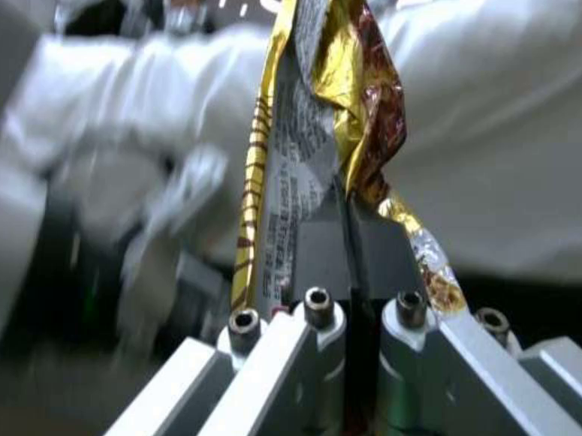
Prompt: What distance is the spot at (x=551, y=11) from the camera at?
a) 0.347 m
b) 0.229 m
Response: a

Prompt: What distance is the spot at (x=573, y=214) from the camera at?
a) 0.386 m
b) 0.273 m
c) 0.545 m
Response: a

Prompt: What distance is the foil wrapper at (x=315, y=138) from the camera at?
a) 0.580 m
b) 0.076 m
c) 0.149 m
d) 0.294 m
Response: c

Prompt: What distance is the spot at (x=544, y=59) from the camera at?
a) 0.362 m
b) 0.177 m
Response: a

Prompt: What distance is the spot at (x=405, y=70) from the camera at?
a) 0.242 m
b) 0.379 m
Response: b

Prompt: What distance is the spot at (x=562, y=81) from the camera at?
a) 0.177 m
b) 0.771 m
c) 0.369 m
d) 0.085 m
Response: c

Prompt: What is the distance between the camera and the spot at (x=282, y=129)?
a) 0.108 m
b) 0.155 m
c) 0.222 m
d) 0.318 m
Response: b

Prompt: Camera distance of the spot at (x=550, y=212)?
a) 1.332 m
b) 0.722 m
c) 0.392 m
d) 2.456 m
Response: c

